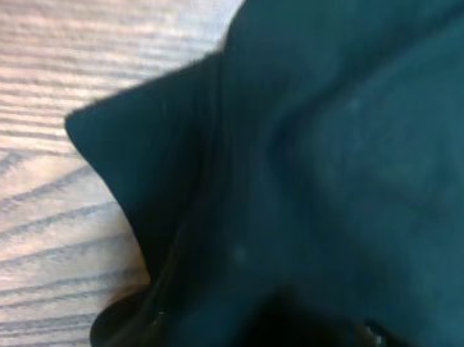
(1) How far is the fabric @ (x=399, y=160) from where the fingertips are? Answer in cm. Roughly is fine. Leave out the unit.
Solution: 11
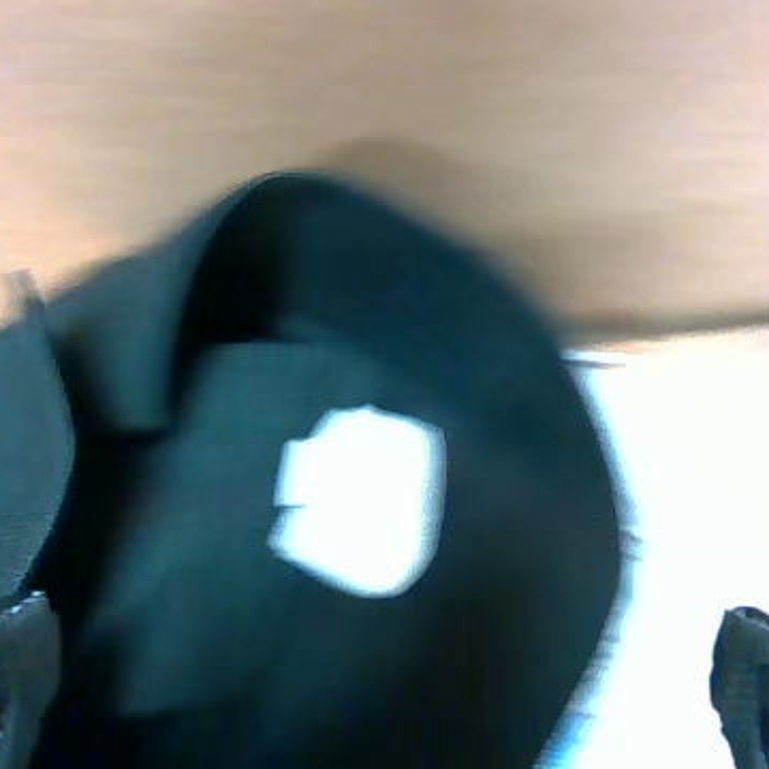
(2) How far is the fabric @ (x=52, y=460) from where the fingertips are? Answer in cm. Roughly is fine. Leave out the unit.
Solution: 8
